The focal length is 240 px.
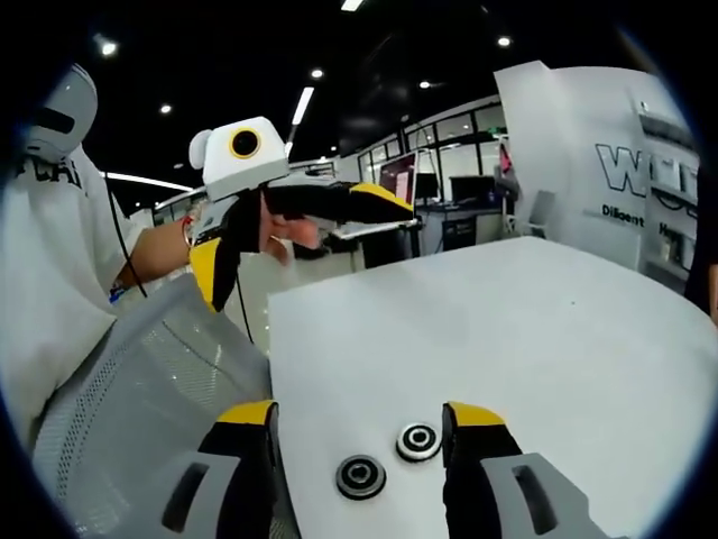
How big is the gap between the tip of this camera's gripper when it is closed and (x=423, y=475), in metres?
0.125

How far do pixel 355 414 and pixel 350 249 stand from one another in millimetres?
3368

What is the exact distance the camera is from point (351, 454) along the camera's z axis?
0.634ft

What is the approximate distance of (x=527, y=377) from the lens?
0.237 meters

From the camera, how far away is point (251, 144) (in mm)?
154

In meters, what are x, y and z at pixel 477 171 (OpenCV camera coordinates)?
(1.796, -1.811, 3.026)

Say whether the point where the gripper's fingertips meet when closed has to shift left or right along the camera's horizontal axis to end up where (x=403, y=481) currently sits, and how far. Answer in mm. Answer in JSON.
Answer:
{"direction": "right", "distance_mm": 34}

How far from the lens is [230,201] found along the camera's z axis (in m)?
0.160

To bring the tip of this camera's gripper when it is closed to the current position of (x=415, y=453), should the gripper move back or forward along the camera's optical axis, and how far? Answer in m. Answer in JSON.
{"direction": "forward", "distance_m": 0.046}

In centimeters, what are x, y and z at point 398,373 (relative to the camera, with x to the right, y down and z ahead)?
(5.0, 11.3, 29.8)

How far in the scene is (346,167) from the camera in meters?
5.108

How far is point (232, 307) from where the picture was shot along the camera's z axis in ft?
7.811

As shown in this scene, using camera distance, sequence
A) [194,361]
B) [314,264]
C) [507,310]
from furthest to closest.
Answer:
1. [314,264]
2. [507,310]
3. [194,361]

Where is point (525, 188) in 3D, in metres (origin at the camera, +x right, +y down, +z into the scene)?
(1.647, -1.005, 1.799)

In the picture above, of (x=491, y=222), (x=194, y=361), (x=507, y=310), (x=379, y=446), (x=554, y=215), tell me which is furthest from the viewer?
(x=491, y=222)

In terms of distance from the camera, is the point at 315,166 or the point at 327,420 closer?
the point at 327,420

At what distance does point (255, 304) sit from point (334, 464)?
7.878 feet

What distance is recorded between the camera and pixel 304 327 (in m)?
0.438

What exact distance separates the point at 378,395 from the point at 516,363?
0.646ft

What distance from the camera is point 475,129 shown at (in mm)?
2731

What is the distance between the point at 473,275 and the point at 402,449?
49.9cm

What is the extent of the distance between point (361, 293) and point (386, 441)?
375 mm

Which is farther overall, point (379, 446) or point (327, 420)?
point (327, 420)

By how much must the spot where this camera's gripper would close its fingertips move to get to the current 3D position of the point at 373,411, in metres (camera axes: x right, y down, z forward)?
(0.009, 0.078, 0.119)

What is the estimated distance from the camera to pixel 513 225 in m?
2.034

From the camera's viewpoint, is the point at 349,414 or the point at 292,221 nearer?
the point at 292,221
